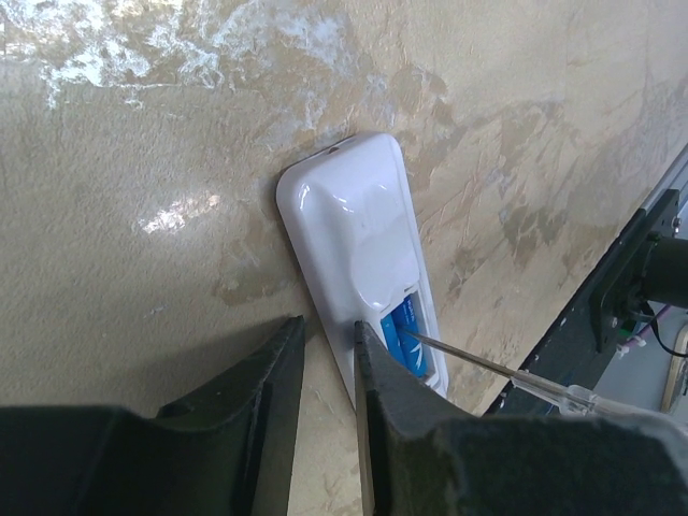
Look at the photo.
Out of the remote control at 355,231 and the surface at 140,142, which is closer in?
the surface at 140,142
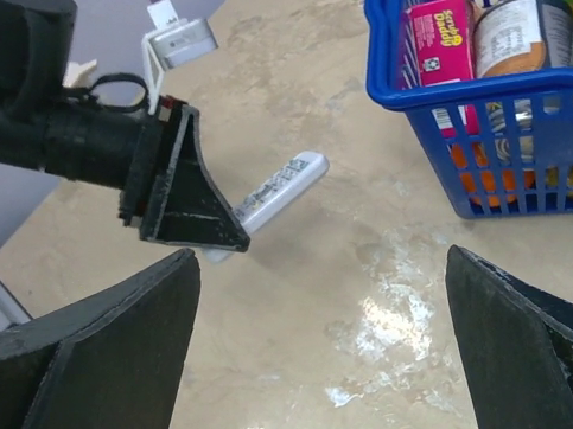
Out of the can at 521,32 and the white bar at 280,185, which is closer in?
the can
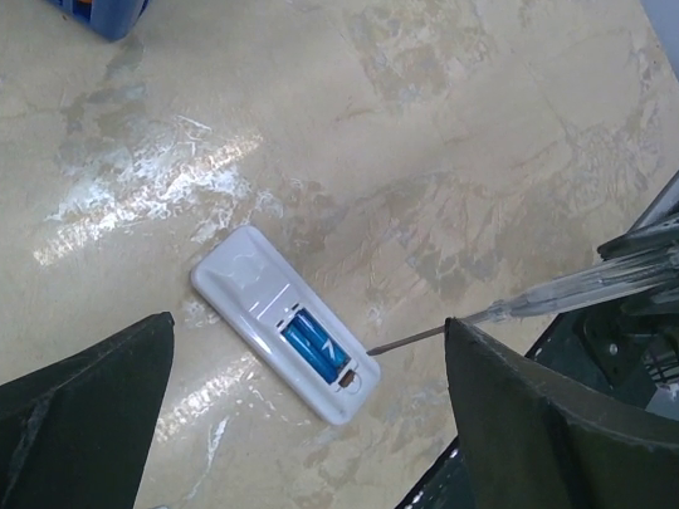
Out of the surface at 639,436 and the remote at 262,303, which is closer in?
the surface at 639,436
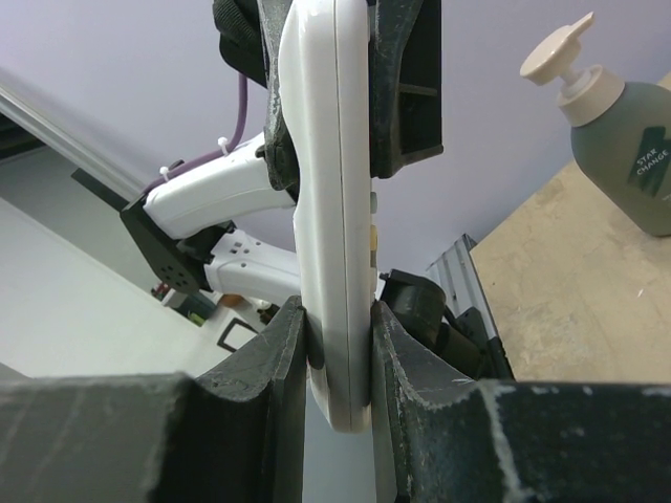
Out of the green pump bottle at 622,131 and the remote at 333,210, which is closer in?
the remote
